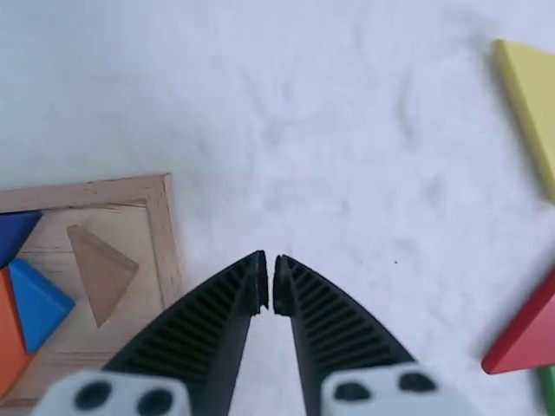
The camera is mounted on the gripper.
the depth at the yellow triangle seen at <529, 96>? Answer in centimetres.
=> 13.6 cm from the camera.
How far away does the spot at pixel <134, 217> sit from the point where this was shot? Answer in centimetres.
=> Roughly 17.4 cm.
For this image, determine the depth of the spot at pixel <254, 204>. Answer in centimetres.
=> 16.7 cm or so.
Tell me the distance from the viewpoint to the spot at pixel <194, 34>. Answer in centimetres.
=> The spot at pixel <194, 34> sits about 15.4 cm away.
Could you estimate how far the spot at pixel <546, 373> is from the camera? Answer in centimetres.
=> Its depth is about 16.6 cm.
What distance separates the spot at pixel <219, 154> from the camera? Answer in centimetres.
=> Its depth is about 16.4 cm.
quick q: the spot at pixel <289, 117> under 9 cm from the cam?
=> No.
